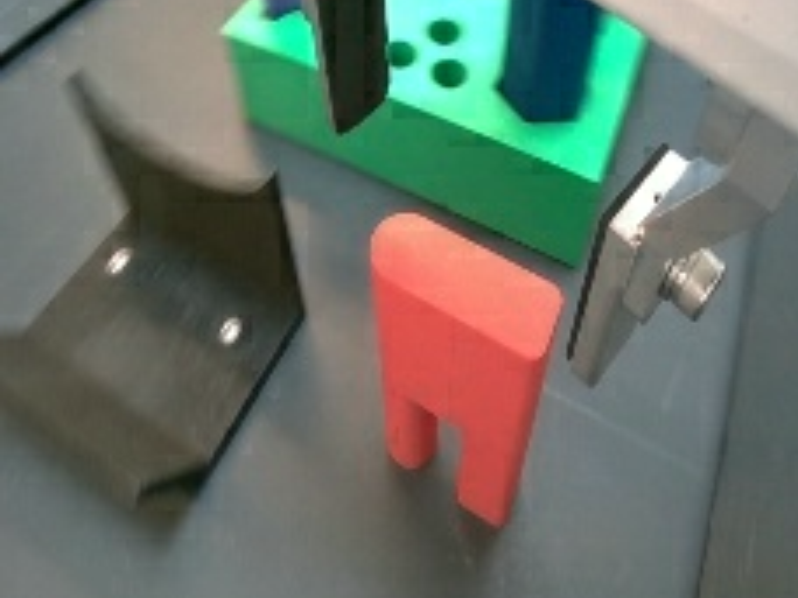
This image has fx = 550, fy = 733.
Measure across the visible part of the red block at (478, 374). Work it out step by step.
True span: about 5.9 cm
Edge pixels: (381, 352), (542, 390)
Span in the image = sqrt((542 - 381)^2 + (390 - 352)^2) = 165 px
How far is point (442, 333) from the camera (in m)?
0.174
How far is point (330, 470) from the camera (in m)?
0.250
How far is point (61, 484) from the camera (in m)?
0.244
